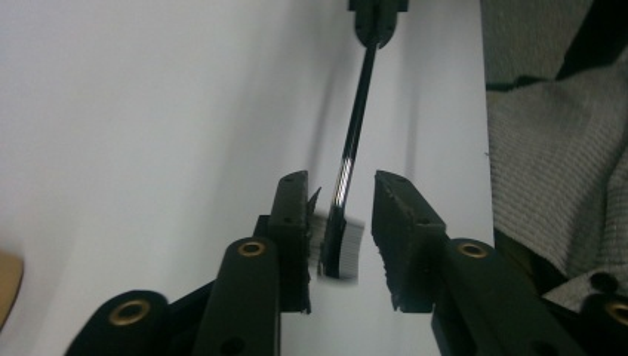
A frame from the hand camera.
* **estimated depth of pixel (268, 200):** 22.9 cm
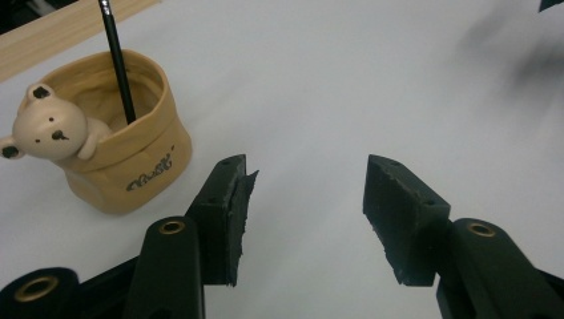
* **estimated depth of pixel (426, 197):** 7.3 cm
